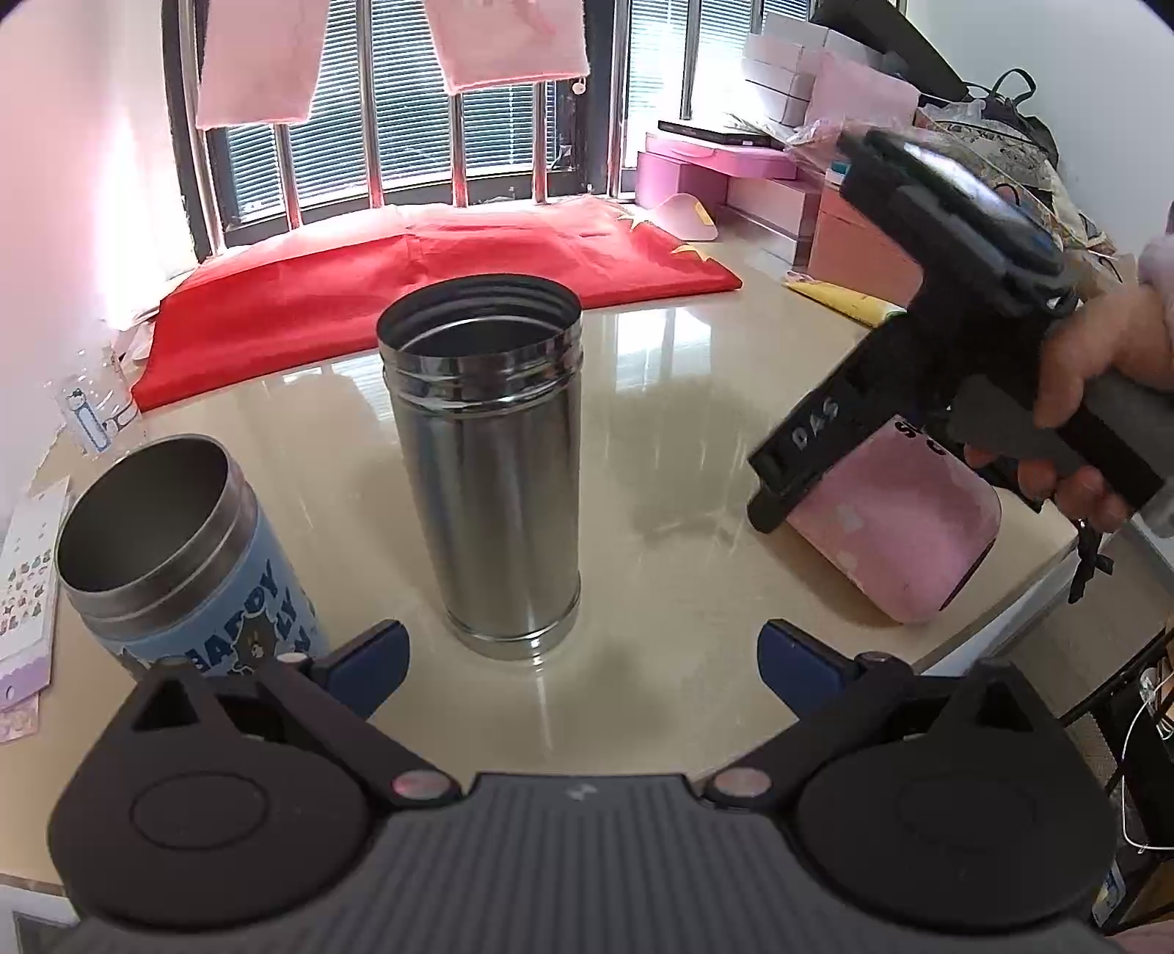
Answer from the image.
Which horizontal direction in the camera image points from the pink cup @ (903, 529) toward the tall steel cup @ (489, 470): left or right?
left
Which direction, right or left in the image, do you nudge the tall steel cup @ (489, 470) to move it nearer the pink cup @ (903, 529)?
right
